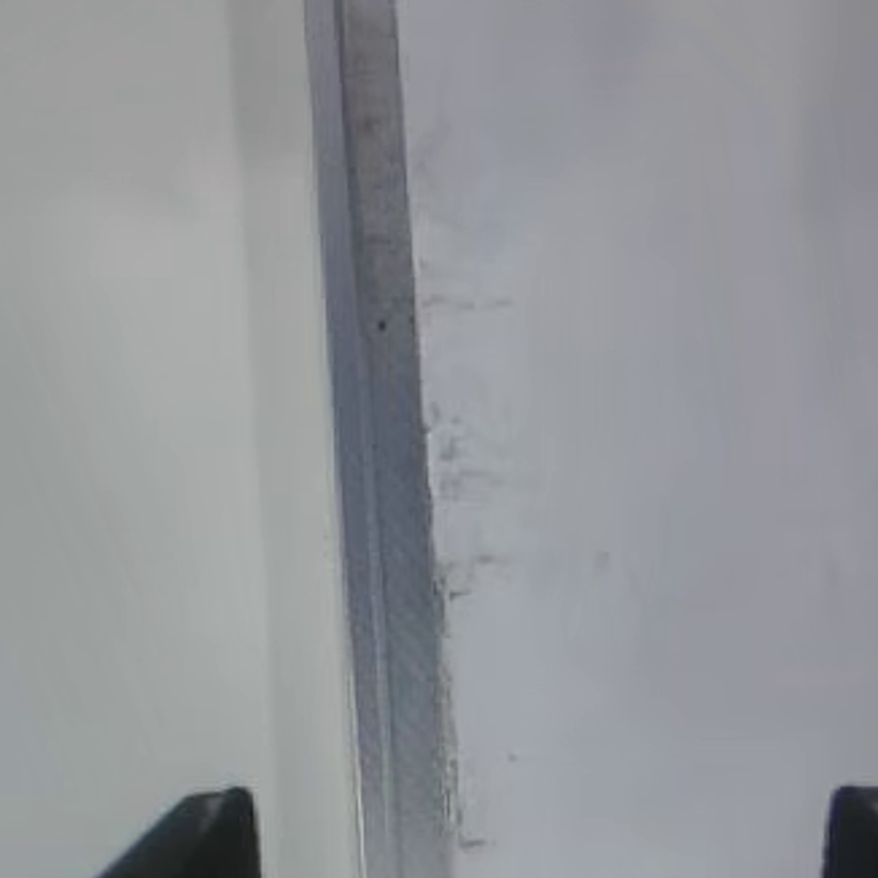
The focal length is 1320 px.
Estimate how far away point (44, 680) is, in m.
0.251
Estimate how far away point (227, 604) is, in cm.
25.3
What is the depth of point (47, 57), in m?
0.255
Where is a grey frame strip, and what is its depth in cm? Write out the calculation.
Position in the image: (405, 820)
Edge pixels: (345, 581), (434, 576)
Apparent size = sqrt((434 - 345)**2 + (581 - 576)**2) = 89 px
True size ~ 1.7 cm
Depth = focal length * true size / apparent size = 1320 * 1.7 / 89 = 25.2 cm
